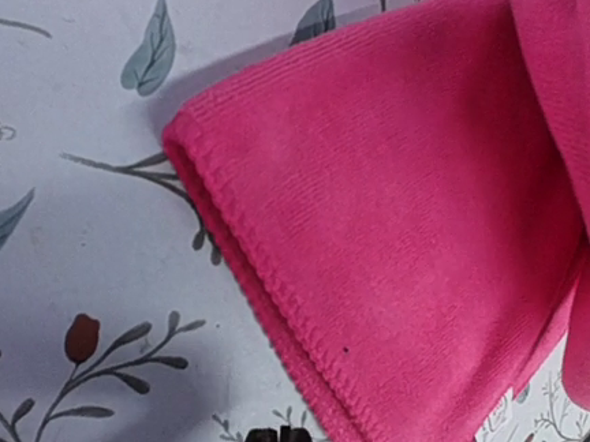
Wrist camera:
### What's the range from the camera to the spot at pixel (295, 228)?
4.4 inches.

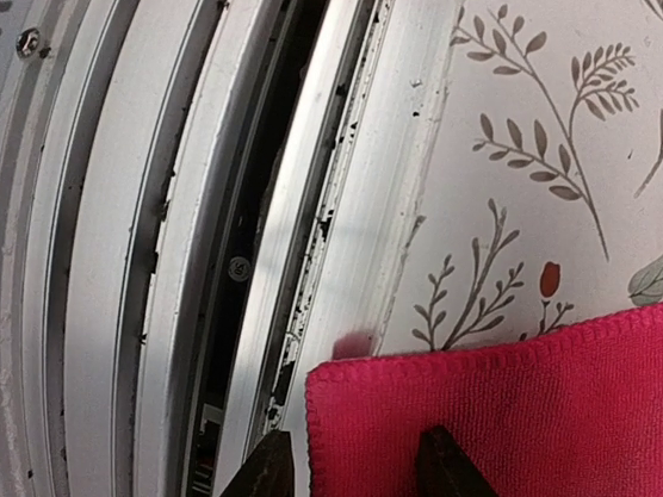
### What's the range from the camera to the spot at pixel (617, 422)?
3.3 inches.

